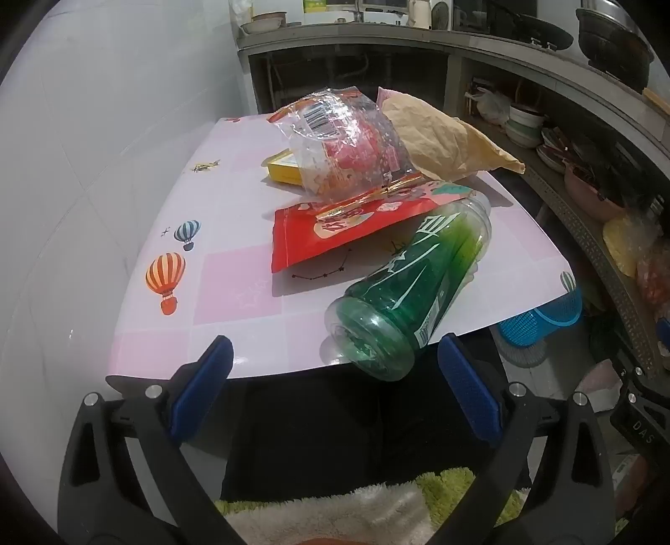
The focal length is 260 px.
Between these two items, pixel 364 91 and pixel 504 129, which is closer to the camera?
pixel 504 129

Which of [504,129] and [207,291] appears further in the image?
[504,129]

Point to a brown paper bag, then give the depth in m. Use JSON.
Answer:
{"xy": [444, 134], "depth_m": 0.273}

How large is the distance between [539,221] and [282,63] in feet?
5.38

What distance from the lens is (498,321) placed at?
208mm

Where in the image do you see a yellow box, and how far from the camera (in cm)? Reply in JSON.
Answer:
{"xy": [285, 168], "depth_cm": 33.7}

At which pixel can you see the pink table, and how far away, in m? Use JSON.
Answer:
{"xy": [218, 285], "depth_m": 0.251}

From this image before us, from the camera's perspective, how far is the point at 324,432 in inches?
7.60

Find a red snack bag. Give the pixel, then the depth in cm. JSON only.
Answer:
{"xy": [335, 235], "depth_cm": 23.0}

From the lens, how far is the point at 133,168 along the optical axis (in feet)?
1.02

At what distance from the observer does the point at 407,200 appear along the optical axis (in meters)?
0.24

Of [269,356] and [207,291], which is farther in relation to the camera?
[207,291]

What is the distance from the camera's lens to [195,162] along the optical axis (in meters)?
0.46

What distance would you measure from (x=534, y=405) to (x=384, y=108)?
0.33 metres

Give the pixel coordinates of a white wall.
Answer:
[84, 147]

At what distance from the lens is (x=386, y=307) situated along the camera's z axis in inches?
5.86

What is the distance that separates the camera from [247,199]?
13.70 inches

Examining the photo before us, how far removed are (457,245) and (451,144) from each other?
0.566ft

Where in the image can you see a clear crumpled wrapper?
(344, 143)

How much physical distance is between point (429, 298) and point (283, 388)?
15.3 cm

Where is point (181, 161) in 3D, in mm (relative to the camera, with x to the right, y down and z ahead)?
(-363, -248, 487)

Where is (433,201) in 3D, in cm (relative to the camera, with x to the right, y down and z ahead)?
(8.8, -6.0, 21.9)

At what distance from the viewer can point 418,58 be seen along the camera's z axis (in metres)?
1.11
